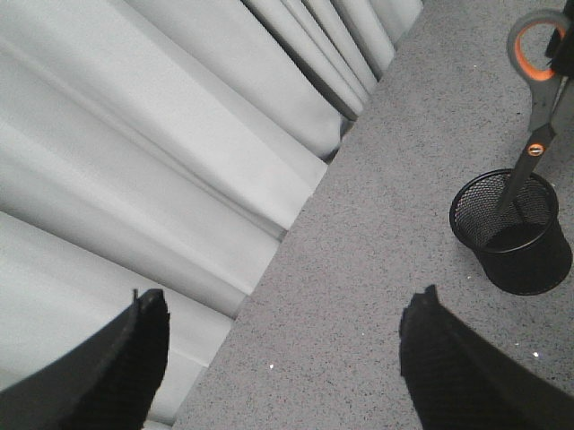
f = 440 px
Question: Measured only along the gripper's pointing direction, how far away from the fingertips is the scissors near (544, 82), in millimetres?
Answer: Something like 219 millimetres.

Question: What translation, sideways and vertical only, points the jaws at the scissors near (544, 82), in millimetres?
Answer: About 182 millimetres to the right and 38 millimetres up.

